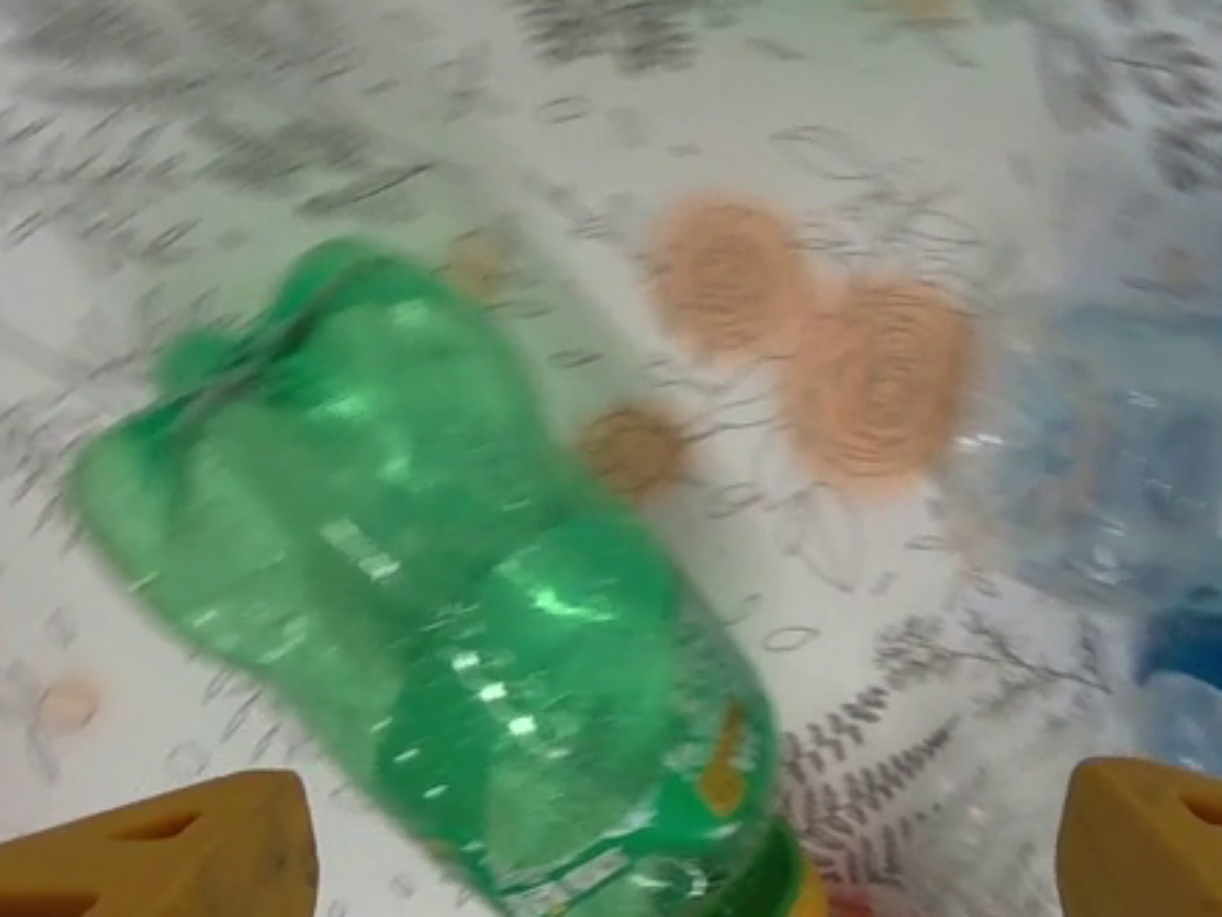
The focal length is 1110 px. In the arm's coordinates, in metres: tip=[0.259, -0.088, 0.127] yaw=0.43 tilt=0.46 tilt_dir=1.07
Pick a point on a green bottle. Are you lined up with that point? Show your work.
Green bottle: pixel (452, 635)
Spot straight below the gripper: (516, 590)
Gap right in the image ≈ -0.010 m
Gap up in the image ≈ -0.004 m
Image right, in the arm's axes = (cos(yaw), sin(yaw)) = (cos(0.43), sin(0.43)) = (0.909, 0.417)
Image up, in the arm's axes = (-sin(yaw), cos(yaw)) = (-0.417, 0.909)
Move = gap right · image right + gap up · image up = -0.010 · (0.909, 0.417) + (-0.004) · (-0.417, 0.909) = (-0.007, -0.008) m
Target = tip + move = (0.259, -0.088) + (-0.007, -0.008) = (0.252, -0.096) m
Length of the move = √((-0.007)² + (-0.008)²) = 0.011 m
Lined up (within 0.02 m)? 0.011 < 0.02, so yes
